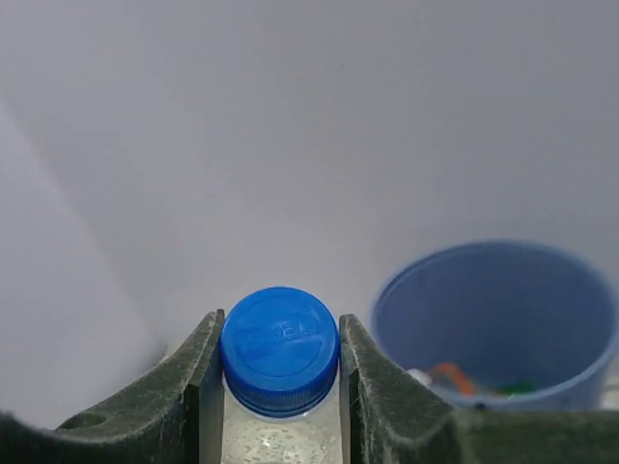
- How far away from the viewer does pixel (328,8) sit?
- It's about 22.1 inches away.
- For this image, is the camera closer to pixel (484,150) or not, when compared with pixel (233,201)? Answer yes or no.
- yes
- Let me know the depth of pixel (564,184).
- Pixel (564,184) sits about 22.7 inches away.
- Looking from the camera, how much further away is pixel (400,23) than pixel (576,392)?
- Pixel (400,23) sits 5.8 inches further back.
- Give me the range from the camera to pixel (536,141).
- I'd say 22.1 inches.
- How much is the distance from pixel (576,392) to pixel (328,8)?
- About 18.1 inches apart.
